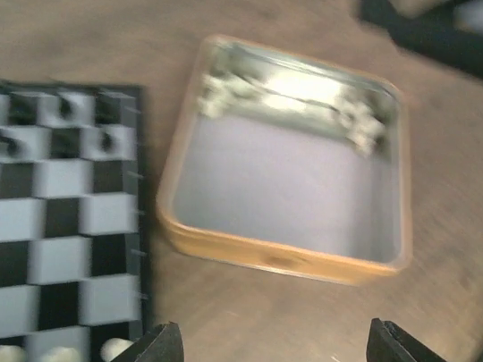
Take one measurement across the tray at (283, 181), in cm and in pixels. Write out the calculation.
True span ≈ 19.2 cm
Edge pixels: (272, 270), (324, 63)
Span in pixels = √((324 - 272)² + (270 - 63)²) = 213 px
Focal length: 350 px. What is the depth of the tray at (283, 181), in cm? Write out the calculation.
Depth = focal length · true span / span in pixels = 350 · 19.2 / 213 = 31.5 cm
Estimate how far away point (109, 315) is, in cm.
23.8
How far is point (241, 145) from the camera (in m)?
0.329
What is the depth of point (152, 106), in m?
0.326
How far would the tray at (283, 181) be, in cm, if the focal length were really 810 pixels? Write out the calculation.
Depth = focal length · true span / span in pixels = 810 · 19.2 / 213 = 73.0 cm
